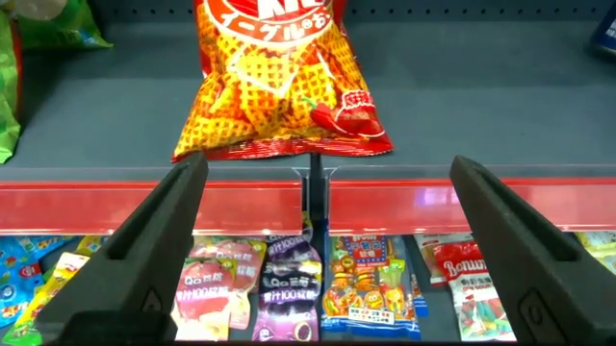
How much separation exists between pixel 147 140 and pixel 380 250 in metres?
0.519

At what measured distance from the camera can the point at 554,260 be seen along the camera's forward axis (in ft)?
0.254

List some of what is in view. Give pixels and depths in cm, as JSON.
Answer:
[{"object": "red plastic snack bag", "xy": [284, 82], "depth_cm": 19.4}]

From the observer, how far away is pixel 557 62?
1.118 feet

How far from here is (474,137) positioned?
0.246 m

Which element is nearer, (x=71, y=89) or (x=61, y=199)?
(x=61, y=199)

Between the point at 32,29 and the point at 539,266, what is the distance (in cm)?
49.0

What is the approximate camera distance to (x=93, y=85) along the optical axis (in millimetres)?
318

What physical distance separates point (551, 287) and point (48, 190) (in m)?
0.284

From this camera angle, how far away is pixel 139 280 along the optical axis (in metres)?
0.072

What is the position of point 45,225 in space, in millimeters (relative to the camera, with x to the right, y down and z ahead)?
(-195, 36, 232)

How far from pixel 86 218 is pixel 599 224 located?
37.2cm

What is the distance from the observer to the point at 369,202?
0.719ft

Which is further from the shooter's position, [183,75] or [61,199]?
[183,75]

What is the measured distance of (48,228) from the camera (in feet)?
0.764

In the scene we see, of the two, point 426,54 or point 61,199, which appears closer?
point 61,199

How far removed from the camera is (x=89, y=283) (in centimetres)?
6.9

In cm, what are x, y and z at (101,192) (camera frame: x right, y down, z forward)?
(-14.8, 1.1, 22.4)
